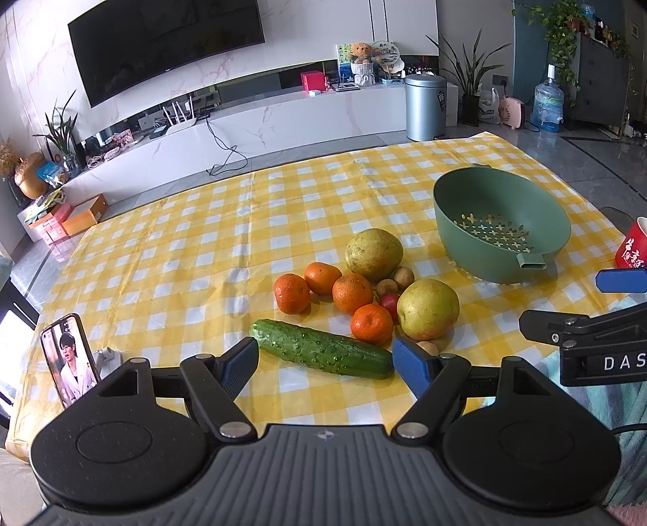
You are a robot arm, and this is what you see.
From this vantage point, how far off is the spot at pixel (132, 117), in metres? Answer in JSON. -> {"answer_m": 1.545}
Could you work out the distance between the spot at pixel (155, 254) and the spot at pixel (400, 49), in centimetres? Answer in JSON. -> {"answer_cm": 200.4}
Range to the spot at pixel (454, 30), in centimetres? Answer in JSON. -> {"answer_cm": 149.1}
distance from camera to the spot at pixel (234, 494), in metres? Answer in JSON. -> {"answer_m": 0.040}
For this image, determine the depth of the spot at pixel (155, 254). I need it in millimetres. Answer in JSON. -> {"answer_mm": 477}
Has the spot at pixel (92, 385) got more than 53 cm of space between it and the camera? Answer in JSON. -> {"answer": false}
